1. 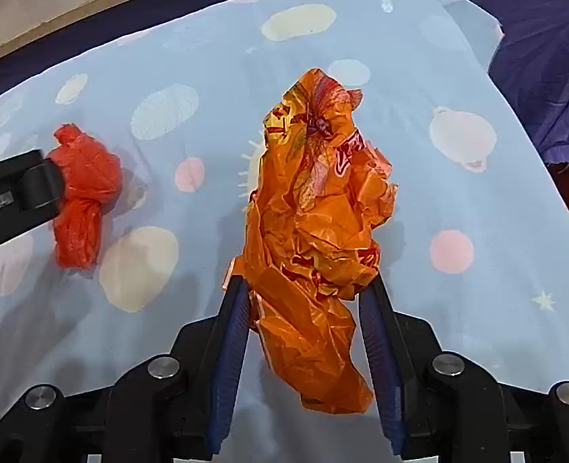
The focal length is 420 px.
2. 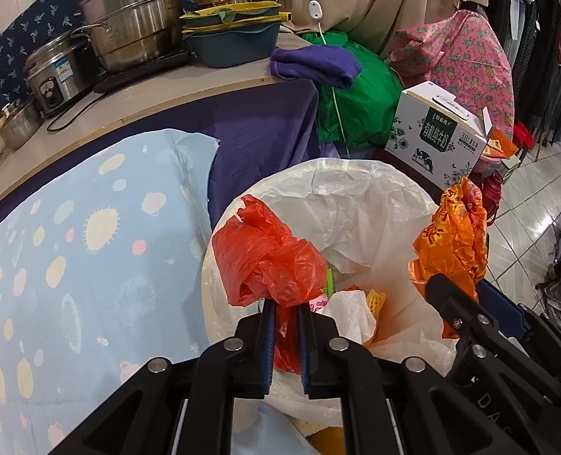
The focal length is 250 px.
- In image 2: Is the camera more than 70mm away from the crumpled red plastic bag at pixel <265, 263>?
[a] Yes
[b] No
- a
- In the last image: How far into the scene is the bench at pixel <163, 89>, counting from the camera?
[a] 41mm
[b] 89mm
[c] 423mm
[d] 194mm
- c
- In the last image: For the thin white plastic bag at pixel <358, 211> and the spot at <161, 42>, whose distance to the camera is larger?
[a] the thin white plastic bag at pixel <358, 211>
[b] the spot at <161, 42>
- b
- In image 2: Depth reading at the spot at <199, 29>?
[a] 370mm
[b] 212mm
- a
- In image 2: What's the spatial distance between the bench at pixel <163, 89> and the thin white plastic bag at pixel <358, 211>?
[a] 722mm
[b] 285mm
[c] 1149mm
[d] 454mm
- d
